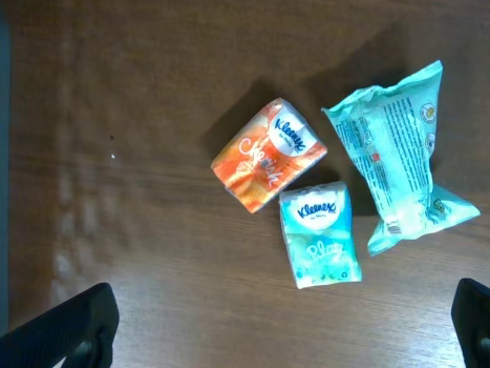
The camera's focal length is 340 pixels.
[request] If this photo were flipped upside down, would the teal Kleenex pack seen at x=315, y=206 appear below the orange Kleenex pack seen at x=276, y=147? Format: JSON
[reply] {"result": "no"}
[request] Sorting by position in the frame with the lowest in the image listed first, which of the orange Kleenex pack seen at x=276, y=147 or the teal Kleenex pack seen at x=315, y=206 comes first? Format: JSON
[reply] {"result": "the teal Kleenex pack"}
